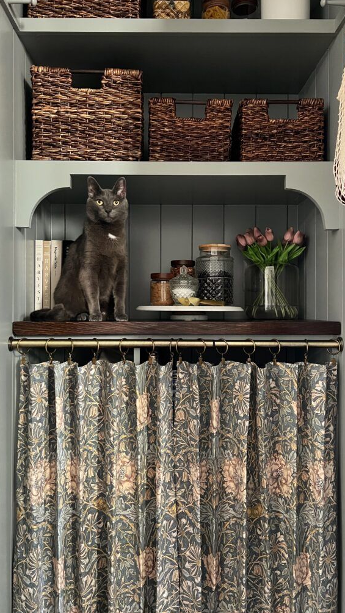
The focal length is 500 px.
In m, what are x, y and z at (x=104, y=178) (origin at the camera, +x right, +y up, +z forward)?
(-0.20, 0.38, 1.50)

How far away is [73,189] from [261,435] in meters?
0.95

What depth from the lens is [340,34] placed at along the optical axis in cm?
138

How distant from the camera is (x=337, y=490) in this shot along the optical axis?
4.67ft

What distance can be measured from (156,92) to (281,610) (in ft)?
5.60

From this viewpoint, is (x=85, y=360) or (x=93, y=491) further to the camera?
(x=85, y=360)

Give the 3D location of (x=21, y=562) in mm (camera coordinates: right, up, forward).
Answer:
(-406, -690, 1349)

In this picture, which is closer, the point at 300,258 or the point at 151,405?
the point at 151,405

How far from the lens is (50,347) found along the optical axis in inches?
56.3

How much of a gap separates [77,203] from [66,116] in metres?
0.42

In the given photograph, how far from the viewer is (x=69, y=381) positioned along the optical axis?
4.53ft

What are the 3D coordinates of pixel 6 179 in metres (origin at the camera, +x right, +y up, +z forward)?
(-0.44, 0.34, 1.33)

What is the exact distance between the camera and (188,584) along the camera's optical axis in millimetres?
1342

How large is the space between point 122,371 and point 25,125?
80 cm

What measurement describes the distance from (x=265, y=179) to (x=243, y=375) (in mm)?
580

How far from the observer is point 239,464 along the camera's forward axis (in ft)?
4.48

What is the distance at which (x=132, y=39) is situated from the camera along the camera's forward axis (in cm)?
143

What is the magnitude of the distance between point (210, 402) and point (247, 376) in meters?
0.13

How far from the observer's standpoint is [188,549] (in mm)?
1349

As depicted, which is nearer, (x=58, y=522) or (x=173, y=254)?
(x=58, y=522)

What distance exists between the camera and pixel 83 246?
152 centimetres
